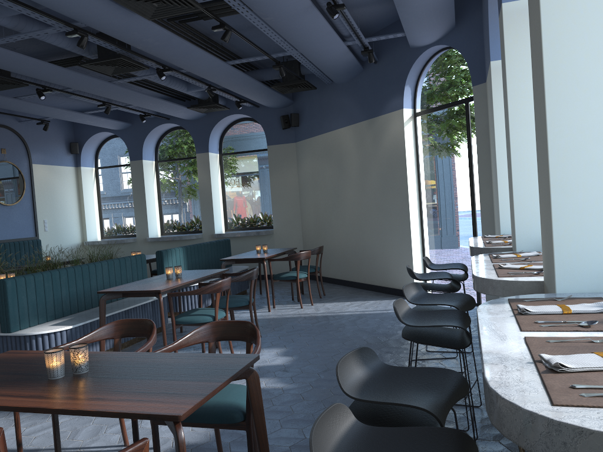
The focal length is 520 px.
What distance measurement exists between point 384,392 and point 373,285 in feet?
21.3

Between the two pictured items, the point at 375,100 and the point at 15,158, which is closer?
the point at 375,100

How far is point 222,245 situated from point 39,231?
14.1ft

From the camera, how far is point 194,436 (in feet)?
10.9

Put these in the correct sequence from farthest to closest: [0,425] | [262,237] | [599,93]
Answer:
[262,237], [0,425], [599,93]

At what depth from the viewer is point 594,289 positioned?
2.00m

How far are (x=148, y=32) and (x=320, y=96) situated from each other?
414 centimetres

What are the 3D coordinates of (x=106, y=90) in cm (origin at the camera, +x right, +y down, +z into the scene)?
(-297, -206, 794)

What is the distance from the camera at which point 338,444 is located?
1409mm

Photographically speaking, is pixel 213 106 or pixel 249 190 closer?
pixel 213 106

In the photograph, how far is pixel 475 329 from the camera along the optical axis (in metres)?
5.47

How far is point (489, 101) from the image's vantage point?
5.54 meters

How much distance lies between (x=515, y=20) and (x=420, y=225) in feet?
13.7

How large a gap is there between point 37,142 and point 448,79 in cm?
834

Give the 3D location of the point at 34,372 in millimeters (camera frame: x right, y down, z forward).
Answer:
(-1200, 658, 2347)

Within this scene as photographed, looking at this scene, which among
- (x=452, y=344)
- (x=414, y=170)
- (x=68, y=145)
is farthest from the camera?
(x=68, y=145)

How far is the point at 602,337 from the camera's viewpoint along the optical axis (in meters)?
1.38

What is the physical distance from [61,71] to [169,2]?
2777 mm

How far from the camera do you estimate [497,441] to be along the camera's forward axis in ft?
9.73

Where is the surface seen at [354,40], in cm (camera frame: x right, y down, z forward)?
(68, -238, 671)

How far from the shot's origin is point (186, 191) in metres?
11.6

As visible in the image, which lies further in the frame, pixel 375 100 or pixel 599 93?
pixel 375 100

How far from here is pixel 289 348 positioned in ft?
17.3
